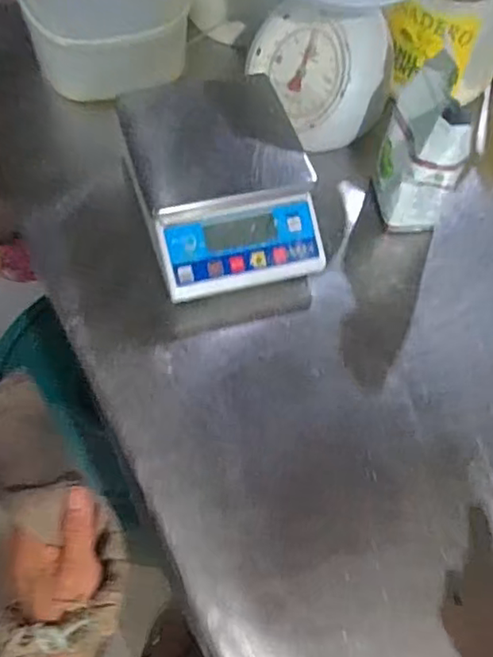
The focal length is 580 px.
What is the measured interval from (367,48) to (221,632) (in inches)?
25.51

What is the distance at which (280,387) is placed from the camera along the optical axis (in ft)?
2.00

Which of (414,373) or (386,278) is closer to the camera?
(414,373)

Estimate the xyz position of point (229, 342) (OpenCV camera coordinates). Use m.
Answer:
(-0.018, 0.019, 0.627)

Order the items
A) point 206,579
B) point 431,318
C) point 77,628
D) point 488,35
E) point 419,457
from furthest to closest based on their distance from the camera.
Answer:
point 488,35
point 431,318
point 419,457
point 206,579
point 77,628

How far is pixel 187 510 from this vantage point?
0.53 metres

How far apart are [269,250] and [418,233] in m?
0.20

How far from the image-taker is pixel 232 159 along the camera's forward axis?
654 mm

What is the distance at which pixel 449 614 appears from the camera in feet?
1.61

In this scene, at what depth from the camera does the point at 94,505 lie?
15.27 inches

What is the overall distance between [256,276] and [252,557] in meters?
0.29

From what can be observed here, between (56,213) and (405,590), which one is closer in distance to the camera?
(405,590)

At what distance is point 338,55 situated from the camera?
739 millimetres

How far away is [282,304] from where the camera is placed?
0.66 metres

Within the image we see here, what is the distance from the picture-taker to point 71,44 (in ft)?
2.41

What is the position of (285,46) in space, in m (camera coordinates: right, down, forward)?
(0.046, -0.326, 0.772)

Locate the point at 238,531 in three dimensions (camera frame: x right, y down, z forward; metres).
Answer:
(-0.007, 0.192, 0.523)

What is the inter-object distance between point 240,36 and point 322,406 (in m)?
0.54

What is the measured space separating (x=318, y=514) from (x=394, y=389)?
0.533 feet

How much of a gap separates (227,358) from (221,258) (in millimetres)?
103

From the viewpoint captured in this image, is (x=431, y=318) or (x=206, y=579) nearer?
(x=206, y=579)

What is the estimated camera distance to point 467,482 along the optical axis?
0.56 meters

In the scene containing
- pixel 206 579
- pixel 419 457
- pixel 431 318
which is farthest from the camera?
pixel 431 318
